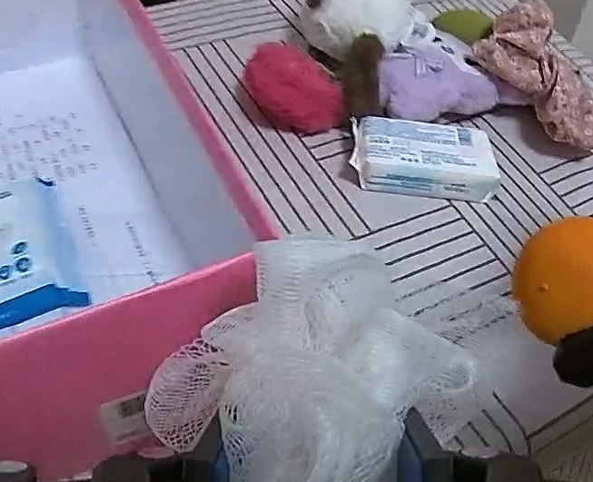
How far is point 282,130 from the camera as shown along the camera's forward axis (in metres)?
0.41

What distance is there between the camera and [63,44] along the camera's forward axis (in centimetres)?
41.7

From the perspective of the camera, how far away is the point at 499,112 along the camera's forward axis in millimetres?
443

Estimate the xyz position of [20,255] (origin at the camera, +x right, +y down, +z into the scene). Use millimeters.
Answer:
(-127, 6, 295)

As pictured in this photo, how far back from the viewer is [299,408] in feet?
0.46

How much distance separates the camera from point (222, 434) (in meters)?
0.14

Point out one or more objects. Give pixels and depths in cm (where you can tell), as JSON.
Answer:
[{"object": "pink floral cloth", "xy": [548, 83], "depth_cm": 39.7}, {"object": "purple plush", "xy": [431, 92], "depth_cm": 39.5}, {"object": "sponge", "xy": [577, 277], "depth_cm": 18.4}, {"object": "white mesh bath pouf", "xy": [314, 369]}, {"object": "red plush", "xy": [296, 86], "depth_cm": 37.5}]

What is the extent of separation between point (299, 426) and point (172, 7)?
0.42 metres

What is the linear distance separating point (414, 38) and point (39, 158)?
0.804 ft

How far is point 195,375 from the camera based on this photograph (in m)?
0.15

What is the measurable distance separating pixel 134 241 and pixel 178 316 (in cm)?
14.1

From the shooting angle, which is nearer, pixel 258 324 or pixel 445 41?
pixel 258 324

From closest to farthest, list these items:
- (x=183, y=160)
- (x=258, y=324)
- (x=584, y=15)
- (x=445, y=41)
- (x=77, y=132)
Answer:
(x=258, y=324)
(x=183, y=160)
(x=77, y=132)
(x=445, y=41)
(x=584, y=15)

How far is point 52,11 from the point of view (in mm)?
396

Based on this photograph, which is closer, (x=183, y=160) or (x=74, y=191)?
(x=183, y=160)

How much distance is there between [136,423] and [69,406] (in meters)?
0.04

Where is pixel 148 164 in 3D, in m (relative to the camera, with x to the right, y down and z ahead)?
(-0.077, -0.040, 0.345)

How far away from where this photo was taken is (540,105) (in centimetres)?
40.8
